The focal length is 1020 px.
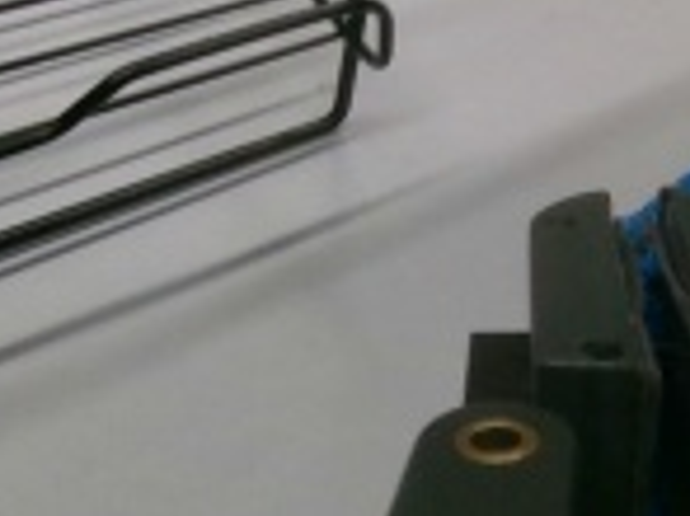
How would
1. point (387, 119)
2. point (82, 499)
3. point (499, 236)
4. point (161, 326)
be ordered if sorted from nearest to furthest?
point (82, 499), point (161, 326), point (499, 236), point (387, 119)

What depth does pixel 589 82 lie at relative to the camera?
11.23 inches

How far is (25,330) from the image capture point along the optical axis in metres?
0.222

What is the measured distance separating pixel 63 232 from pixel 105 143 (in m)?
0.028

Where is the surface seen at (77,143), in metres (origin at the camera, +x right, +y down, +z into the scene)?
(-0.061, -0.027, 0.255)

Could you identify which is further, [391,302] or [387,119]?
[387,119]

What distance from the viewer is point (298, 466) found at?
0.207m

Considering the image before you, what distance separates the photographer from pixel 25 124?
25.8 centimetres

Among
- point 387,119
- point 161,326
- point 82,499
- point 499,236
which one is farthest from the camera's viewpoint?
point 387,119

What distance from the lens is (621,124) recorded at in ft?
0.907

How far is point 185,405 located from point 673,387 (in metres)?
0.143

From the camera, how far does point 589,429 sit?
78 millimetres

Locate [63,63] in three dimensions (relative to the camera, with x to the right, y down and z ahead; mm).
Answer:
(-69, -49, 272)

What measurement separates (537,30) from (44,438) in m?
0.178

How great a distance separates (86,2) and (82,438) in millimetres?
131

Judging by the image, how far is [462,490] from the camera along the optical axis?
0.066 m

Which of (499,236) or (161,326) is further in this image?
(499,236)

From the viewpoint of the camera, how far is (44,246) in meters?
0.235

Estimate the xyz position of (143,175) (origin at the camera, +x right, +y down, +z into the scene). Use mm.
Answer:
(-45, -19, 250)

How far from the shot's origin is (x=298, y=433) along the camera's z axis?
21.1 cm

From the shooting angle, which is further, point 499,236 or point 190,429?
point 499,236

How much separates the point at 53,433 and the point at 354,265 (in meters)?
0.072

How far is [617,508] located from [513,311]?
0.510ft
